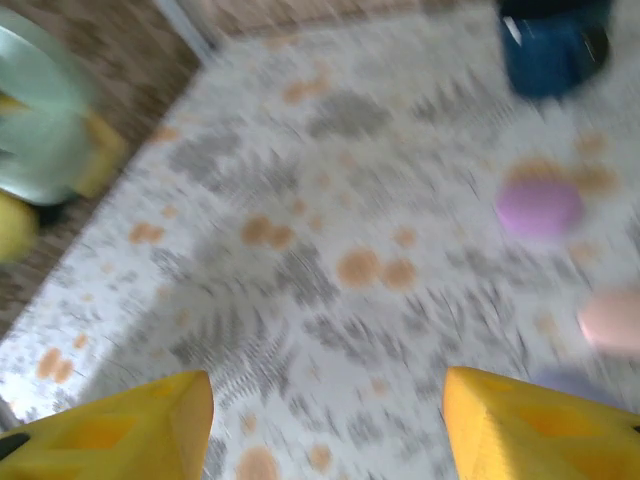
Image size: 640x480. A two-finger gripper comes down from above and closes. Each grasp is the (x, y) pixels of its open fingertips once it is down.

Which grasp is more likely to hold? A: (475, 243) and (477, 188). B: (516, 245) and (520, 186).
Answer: B

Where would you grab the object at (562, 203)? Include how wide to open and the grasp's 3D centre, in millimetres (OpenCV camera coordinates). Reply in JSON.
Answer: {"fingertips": [[533, 255], [547, 178]], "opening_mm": 73, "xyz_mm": [176, -20, 313]}

